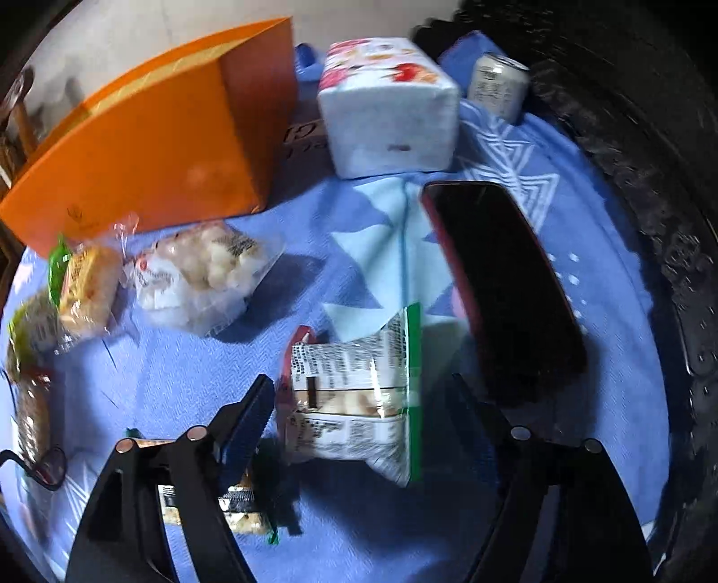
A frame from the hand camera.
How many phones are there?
one
I'd like the distance from the camera to the dark phone at pixel (x=502, y=287). Round it.
Roughly 15cm from the viewpoint.
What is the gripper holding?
nothing
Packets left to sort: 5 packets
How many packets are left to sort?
5 packets
Range to the can at pixel (x=496, y=88)? Round it.
Approximately 21cm.
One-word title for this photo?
Snacks
